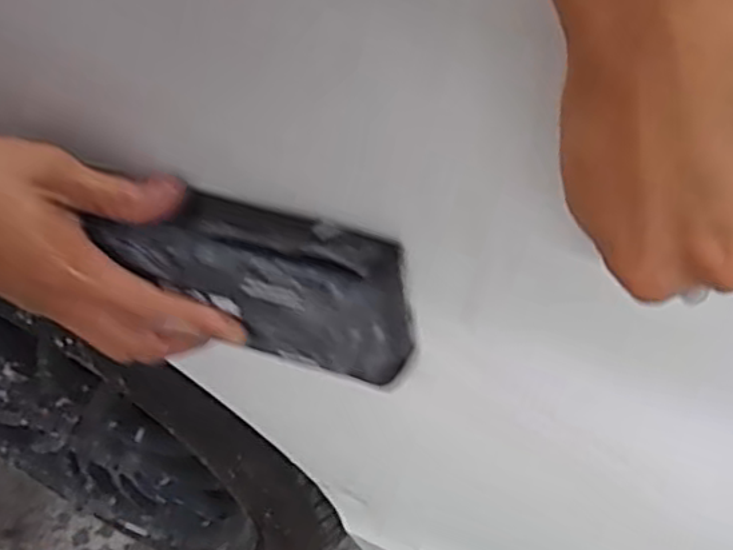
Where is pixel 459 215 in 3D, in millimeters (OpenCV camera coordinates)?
(42, -25, 354)

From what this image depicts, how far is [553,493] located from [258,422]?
230 mm

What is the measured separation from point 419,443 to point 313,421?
0.290ft

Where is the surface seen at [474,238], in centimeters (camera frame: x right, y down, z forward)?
(4.9, -1.6, 35.7)

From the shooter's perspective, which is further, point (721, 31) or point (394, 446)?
point (394, 446)

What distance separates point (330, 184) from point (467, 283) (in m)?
0.077

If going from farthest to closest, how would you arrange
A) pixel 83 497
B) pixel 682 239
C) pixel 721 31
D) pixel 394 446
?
pixel 83 497
pixel 394 446
pixel 682 239
pixel 721 31

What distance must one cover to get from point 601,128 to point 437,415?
0.850 feet

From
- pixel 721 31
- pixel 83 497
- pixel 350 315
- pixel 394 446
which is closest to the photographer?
pixel 721 31

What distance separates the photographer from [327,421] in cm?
53.1

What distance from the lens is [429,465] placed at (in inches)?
20.01

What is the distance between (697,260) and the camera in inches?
8.71

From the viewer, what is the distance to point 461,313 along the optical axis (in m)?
0.384

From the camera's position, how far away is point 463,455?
476mm

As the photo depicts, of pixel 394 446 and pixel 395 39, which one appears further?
pixel 394 446

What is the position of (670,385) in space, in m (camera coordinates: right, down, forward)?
(0.141, 0.050, 0.349)

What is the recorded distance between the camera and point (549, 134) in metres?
0.309

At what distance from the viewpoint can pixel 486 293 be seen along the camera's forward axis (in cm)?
37.0

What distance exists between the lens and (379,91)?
1.113 feet

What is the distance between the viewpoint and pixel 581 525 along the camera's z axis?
0.479 m

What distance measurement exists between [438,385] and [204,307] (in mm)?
127

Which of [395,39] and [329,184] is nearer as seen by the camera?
[395,39]

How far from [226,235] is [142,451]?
1.687 feet
